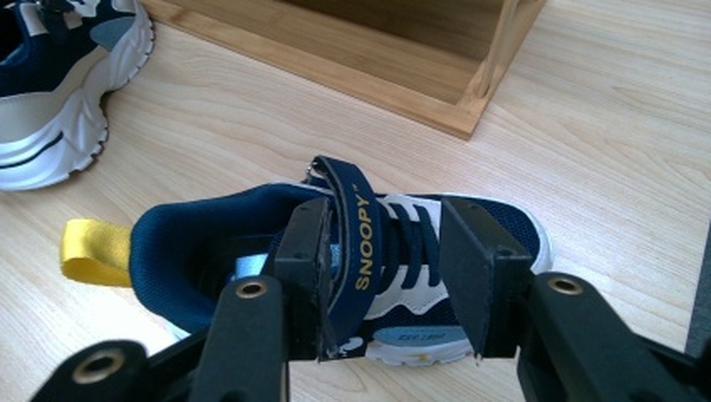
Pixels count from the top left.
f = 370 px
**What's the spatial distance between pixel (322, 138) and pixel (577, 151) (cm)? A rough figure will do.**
Just about 19 cm.

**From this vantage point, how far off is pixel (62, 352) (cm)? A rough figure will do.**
About 23 cm.

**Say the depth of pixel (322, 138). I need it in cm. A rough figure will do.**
About 29 cm from the camera.

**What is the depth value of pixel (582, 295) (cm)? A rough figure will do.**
Depth: 7 cm.

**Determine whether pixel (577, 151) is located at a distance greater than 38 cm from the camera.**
no

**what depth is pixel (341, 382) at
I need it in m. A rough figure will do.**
It's about 0.21 m away.

